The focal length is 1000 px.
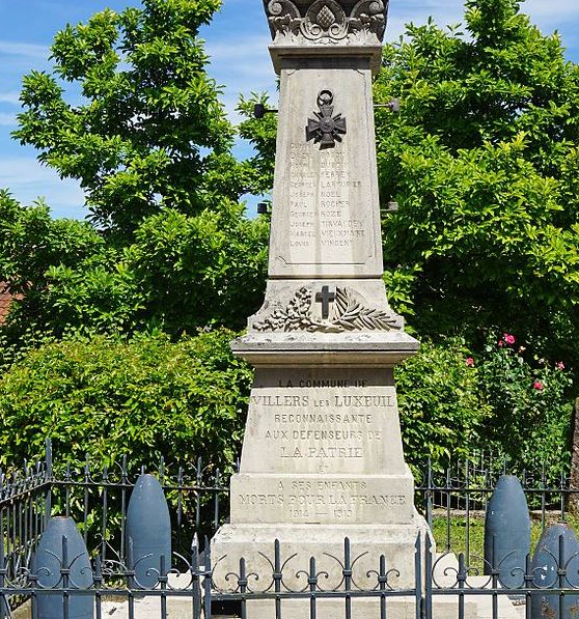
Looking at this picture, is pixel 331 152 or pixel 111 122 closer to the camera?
pixel 331 152

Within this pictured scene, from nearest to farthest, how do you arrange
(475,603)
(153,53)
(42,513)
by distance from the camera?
(475,603)
(42,513)
(153,53)

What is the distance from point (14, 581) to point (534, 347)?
350 inches

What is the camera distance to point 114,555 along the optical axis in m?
9.90

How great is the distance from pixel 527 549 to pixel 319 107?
4.09 meters

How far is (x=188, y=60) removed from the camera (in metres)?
13.7

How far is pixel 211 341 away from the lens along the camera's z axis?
35.8ft

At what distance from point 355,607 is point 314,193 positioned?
9.36 feet

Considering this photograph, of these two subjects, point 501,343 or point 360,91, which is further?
point 501,343

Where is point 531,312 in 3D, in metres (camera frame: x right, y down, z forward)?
(3.50, 0.04, 14.41)

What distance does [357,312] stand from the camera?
701cm

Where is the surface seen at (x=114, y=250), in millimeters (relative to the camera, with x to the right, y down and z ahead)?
(-2327, -786, 13406)

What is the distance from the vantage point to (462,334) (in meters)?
13.8

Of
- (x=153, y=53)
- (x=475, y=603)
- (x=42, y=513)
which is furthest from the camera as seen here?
(x=153, y=53)

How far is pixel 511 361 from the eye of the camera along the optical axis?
44.5 ft

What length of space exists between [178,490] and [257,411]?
228 centimetres

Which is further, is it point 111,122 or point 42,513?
point 111,122

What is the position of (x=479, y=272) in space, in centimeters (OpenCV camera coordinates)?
(259, -51, 1360)

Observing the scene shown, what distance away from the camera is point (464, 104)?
1478 cm

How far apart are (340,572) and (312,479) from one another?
0.67 m

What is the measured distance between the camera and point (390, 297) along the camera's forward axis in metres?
12.3

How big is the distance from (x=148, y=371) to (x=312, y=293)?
11.7 feet

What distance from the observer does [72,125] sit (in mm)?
13924
